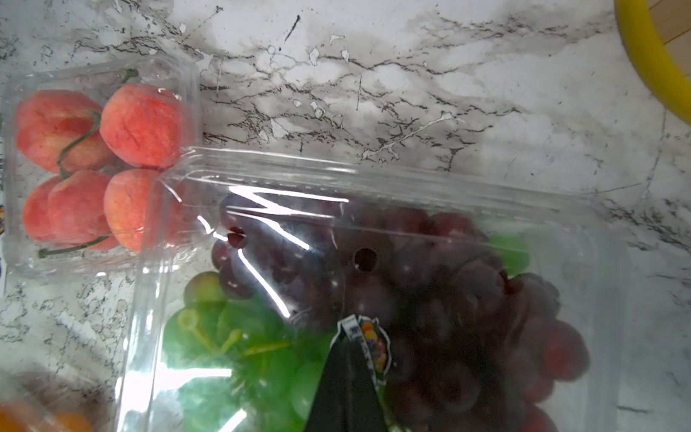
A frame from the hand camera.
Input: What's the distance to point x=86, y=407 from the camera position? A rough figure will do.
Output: 18 centimetres
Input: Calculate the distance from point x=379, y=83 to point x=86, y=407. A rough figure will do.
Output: 25 centimetres
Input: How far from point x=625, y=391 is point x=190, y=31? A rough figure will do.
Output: 32 centimetres
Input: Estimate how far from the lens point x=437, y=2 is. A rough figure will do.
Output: 17 centimetres
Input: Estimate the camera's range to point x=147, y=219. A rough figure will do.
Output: 14 centimetres
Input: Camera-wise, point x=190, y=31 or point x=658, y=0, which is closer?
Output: point x=658, y=0
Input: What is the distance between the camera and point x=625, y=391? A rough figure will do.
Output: 16 centimetres
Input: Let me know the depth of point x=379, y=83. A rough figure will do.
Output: 17 centimetres
